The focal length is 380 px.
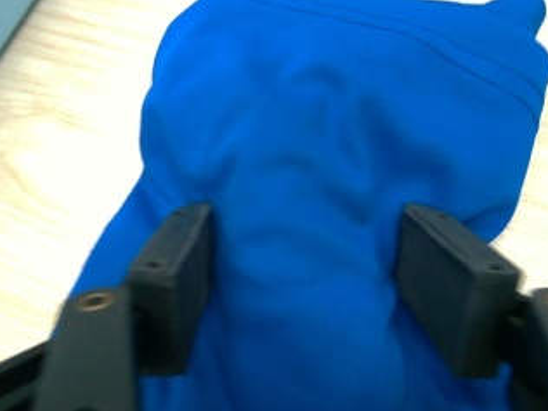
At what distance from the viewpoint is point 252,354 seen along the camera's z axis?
83 millimetres

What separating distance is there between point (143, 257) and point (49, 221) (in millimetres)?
66

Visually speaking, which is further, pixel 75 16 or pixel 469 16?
pixel 75 16

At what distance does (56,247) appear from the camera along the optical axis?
0.114 meters

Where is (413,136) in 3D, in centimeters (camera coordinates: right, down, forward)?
(3.6, -1.8, 9.7)

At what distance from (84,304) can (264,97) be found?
0.066 metres

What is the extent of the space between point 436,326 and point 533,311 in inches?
0.78

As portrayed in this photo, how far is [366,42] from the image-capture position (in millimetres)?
105

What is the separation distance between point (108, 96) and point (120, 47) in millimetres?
21

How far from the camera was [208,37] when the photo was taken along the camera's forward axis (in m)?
0.110

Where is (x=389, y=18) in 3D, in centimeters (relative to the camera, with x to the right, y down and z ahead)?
(3.3, -5.4, 10.9)

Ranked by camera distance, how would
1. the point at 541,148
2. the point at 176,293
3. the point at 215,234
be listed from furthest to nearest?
the point at 541,148 > the point at 215,234 > the point at 176,293

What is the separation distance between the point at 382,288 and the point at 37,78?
13.6 centimetres

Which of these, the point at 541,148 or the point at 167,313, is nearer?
the point at 167,313

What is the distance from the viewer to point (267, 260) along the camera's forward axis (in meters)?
0.088

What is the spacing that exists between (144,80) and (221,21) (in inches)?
1.49

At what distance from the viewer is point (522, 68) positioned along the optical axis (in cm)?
10.2

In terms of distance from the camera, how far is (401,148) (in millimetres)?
97

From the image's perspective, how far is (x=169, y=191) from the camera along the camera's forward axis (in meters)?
0.099

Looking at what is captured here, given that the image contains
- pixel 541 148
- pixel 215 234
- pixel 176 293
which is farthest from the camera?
pixel 541 148

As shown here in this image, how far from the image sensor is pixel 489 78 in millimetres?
101

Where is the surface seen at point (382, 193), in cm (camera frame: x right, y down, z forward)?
(2.8, -0.3, 9.7)

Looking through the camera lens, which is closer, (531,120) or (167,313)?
(167,313)
